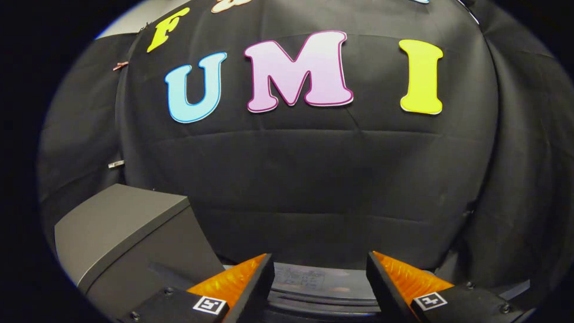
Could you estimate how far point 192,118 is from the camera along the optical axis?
73.6 cm

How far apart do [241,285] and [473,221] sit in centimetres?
92.0

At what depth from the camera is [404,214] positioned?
603 millimetres

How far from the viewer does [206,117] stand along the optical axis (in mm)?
713

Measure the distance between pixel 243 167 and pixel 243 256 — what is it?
59.2 cm

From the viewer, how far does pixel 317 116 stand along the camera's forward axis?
0.60 metres

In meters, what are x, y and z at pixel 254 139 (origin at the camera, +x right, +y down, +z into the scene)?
(-0.119, -0.092, 0.686)

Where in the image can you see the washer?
(321, 305)

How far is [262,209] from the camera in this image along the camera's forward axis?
2.510 feet

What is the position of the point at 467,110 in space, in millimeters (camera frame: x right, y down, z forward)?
(642, -242, 428)

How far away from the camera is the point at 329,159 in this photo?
0.63 m

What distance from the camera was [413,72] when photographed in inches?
18.37

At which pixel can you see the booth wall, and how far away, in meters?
[315,196], 0.683 meters

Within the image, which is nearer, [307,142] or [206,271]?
[206,271]

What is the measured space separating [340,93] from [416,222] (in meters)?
0.64

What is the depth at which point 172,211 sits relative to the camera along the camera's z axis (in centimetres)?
24.3

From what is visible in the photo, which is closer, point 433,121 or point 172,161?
point 433,121

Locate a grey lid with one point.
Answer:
(126, 238)

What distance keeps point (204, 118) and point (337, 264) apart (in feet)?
3.16

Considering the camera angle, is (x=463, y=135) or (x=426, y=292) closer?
(x=426, y=292)
